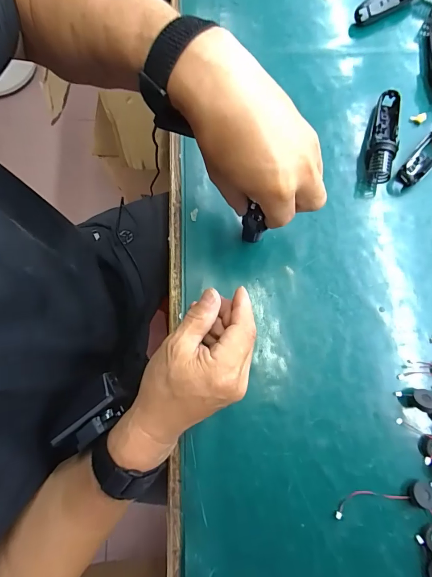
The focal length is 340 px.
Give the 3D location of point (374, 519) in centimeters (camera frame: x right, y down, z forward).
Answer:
(14.1, 20.4, 31.2)

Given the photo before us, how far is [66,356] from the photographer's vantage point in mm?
321

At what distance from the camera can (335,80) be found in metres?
0.409

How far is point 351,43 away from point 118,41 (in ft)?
1.192

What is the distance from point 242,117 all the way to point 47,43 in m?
0.175

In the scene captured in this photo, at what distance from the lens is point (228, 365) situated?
10.45 inches

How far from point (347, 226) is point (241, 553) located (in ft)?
1.088

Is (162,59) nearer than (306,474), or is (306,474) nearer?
(162,59)

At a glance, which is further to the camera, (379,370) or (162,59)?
(379,370)

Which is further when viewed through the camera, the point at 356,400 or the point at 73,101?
the point at 73,101

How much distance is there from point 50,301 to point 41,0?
0.744 feet

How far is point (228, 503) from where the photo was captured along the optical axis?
0.318 metres

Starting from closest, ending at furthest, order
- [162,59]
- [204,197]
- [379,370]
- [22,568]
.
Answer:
1. [162,59]
2. [22,568]
3. [379,370]
4. [204,197]

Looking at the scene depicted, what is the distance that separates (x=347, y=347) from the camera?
346 millimetres

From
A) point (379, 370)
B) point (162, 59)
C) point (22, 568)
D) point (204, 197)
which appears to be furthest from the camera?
point (204, 197)

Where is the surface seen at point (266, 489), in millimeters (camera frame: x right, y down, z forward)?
(46, 180, 318)

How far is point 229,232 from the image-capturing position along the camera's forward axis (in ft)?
1.224

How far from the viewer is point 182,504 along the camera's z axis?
320 millimetres

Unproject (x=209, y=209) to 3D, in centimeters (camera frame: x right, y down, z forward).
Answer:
(-0.7, -8.9, 37.7)

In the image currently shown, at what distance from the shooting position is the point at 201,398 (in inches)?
10.57

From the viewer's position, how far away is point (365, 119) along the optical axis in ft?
1.307

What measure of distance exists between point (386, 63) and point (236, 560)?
0.575 metres

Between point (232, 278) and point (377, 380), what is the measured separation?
177 mm
